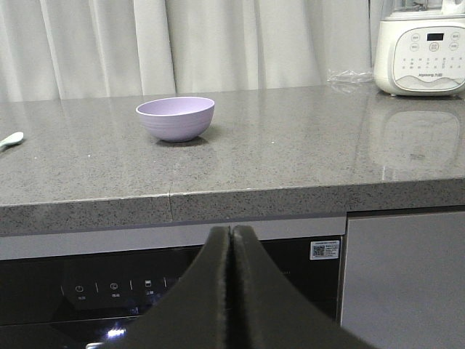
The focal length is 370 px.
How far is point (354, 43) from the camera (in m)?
1.02
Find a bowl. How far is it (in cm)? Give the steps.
Pixel: (176, 118)
Endpoints: (140, 119), (211, 119)
Span in pixels = 211 - 140 = 71 px
True span ~ 11.4 cm
Distance = focal length * true span / span in pixels = 370 * 11.4 / 71 = 59.4 cm
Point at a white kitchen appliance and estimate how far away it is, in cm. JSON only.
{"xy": [423, 47], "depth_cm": 75.7}
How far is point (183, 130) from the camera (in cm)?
57.9
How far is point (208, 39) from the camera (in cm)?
99.6
